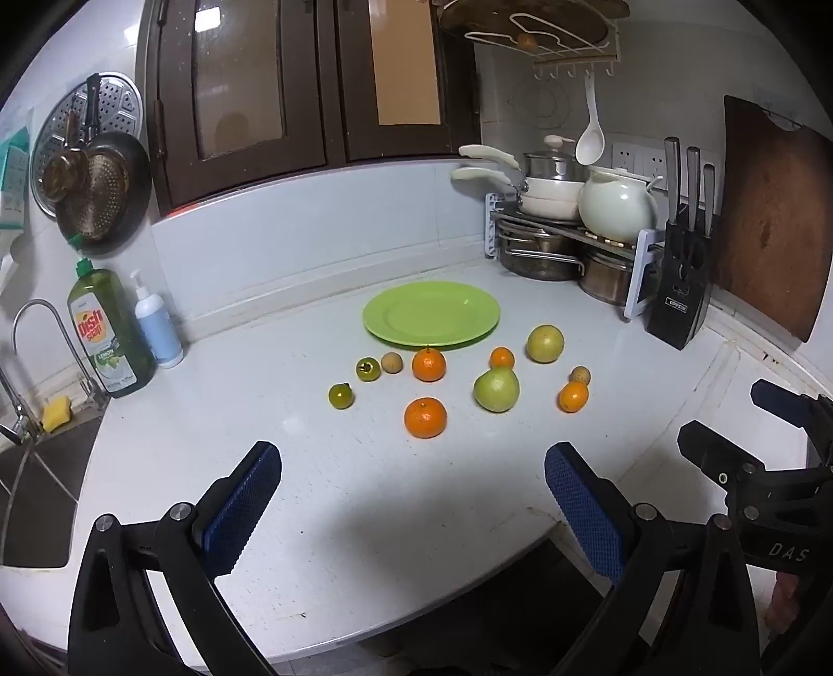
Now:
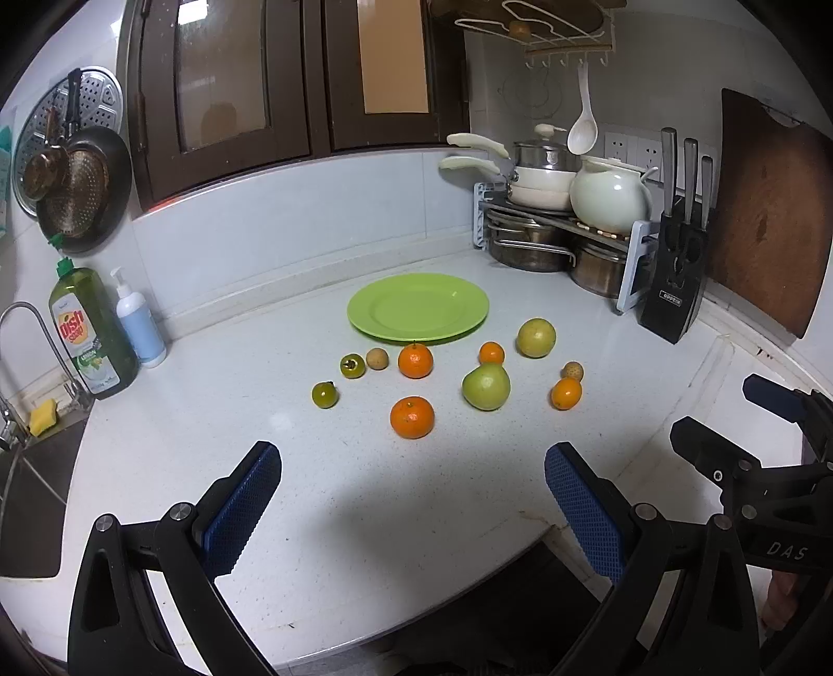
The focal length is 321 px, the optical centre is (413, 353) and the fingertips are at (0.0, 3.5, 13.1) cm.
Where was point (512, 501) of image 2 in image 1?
[519, 497]
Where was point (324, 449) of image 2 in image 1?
[339, 446]
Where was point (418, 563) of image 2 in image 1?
[428, 556]
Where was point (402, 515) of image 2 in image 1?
[413, 509]
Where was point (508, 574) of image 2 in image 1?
[515, 568]
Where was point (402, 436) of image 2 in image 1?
[415, 435]
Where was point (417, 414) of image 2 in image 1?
[430, 414]
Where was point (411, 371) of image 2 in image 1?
[424, 374]
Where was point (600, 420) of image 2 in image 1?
[606, 422]
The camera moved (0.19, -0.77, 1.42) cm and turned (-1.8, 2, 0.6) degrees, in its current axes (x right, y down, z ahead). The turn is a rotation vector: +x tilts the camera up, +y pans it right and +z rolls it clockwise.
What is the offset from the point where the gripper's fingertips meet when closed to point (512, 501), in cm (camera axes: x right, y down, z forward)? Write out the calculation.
Match in image 1: (519, 497)
Lens distortion: large, but it mostly cancels out here
Without the rotation = (519, 497) rotated by (1.8, -2, -0.6) degrees = (507, 483)
Shift in y = 483 − 501 = -18 px
Pixels from centre = 483 − 353 = 130 px
Depth = (focal length × move down − pixels from centre × move ahead) ÷ shift = (321 × (-0.77) − 130 × 1.42) ÷ (-18) = (-247.17 − 184.6) ÷ (-18) = -431.77 ÷ (-18) = 24.0 cm
Right of the camera ≈ 8.3 cm
Down from the camera ≈ 12.4 cm
Offset = (right, down, depth) − fingertips = (8.3, 12.4, 24.0) − (0.0, 3.5, 13.1) = (8.3, 8.9, 10.9) cm
Is that point where the fingertips would close? no
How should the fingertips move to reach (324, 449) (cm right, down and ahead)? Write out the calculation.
Match in image 1: (339, 446)
Lens distortion: small
Without the rotation = (339, 446) rotated by (1.8, -2, -0.6) degrees = (329, 437)
Shift in y = 437 − 449 = -12 px
Pixels from centre = 437 − 353 = 84 px
Depth = (focal length × move down − pixels from centre × move ahead) ÷ shift = (321 × (-0.77) − 84 × 1.42) ÷ (-12) = (-247.17 − 119.28) ÷ (-12) = -366.45 ÷ (-12) = 30.5 cm
Right of the camera ≈ -9.0 cm
Down from the camera ≈ 9.6 cm
Offset = (right, down, depth) − fingertips = (-9.0, 9.6, 30.5) − (0.0, 3.5, 13.1) = (-9.0, 6.1, 17.4) cm
Is that point where the fingertips would close? no
